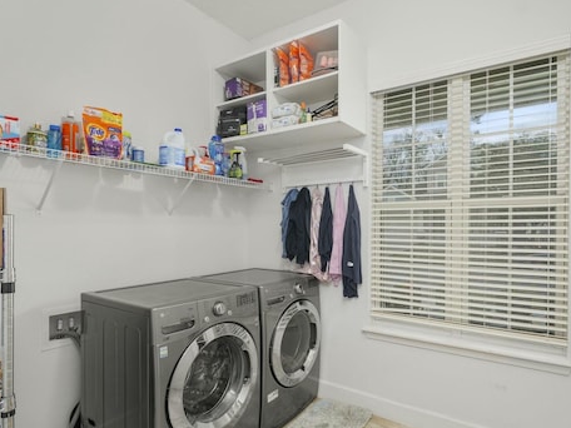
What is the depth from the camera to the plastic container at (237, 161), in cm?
252.0
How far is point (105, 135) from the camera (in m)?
1.764
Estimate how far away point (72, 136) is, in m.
1.713
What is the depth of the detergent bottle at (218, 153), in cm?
237.1
